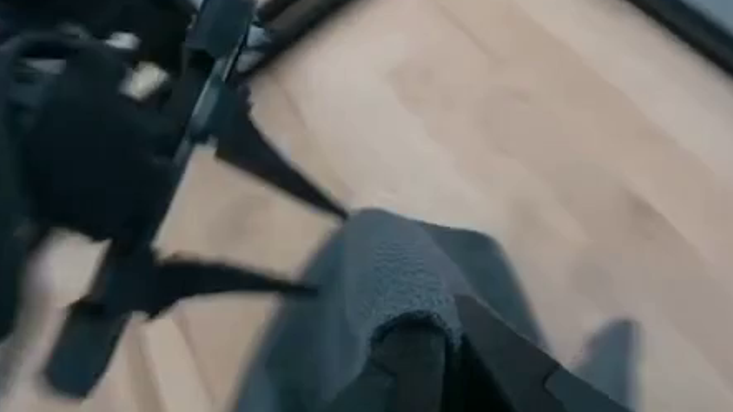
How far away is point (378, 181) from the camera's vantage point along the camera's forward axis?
0.479 metres

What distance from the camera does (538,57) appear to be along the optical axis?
465 millimetres

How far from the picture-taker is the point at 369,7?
1.886 ft

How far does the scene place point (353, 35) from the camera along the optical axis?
1.859 ft

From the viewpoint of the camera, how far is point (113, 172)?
21.3 centimetres

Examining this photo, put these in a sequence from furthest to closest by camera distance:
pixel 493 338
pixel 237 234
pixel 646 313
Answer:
pixel 237 234
pixel 646 313
pixel 493 338

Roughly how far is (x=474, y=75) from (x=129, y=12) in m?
0.307

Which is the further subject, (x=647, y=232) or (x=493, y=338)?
(x=647, y=232)

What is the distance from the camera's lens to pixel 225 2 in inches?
9.08

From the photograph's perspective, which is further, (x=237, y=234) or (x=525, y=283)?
(x=237, y=234)

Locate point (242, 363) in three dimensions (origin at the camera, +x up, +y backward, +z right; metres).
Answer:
(-0.134, -0.459, -0.105)

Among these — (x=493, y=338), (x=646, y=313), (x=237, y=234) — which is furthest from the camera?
(x=237, y=234)

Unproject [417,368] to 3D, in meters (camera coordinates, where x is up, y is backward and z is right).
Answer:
(-0.022, -0.070, 0.007)

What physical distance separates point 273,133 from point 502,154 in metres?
0.238

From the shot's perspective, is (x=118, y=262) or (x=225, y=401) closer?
(x=118, y=262)

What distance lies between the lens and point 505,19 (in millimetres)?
496

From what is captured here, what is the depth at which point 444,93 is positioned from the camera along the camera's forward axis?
489 millimetres

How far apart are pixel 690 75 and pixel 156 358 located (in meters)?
0.514

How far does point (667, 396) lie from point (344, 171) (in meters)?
0.313

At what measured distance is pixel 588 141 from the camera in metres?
0.414

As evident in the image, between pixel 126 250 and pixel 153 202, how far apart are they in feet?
0.072

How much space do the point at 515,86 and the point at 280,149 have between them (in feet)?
0.767

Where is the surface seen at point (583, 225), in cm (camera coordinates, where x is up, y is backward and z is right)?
(-1.5, -38.9, 16.2)
